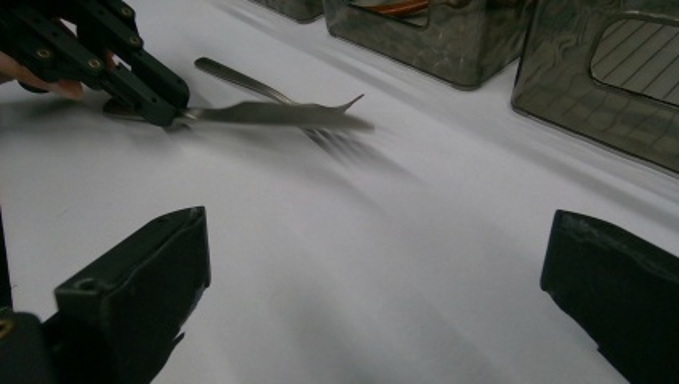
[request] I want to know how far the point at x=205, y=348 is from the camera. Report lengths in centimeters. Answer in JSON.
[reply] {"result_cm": 13.7}
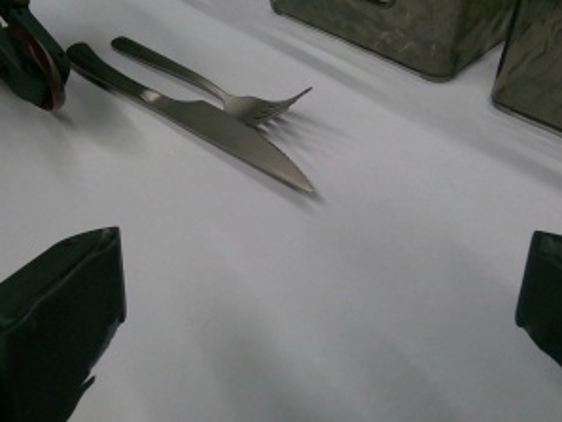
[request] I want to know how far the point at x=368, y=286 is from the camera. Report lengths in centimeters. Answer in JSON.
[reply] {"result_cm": 14.5}
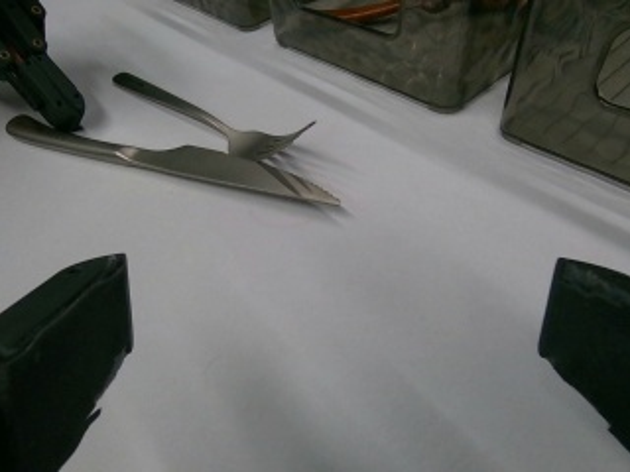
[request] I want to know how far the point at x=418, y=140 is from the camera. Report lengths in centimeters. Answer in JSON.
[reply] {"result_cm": 20.8}
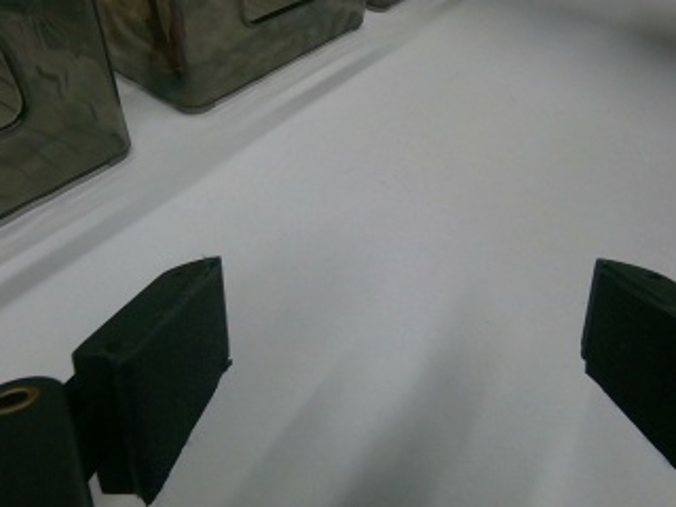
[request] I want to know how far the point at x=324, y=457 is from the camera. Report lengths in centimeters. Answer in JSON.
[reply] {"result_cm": 12.8}
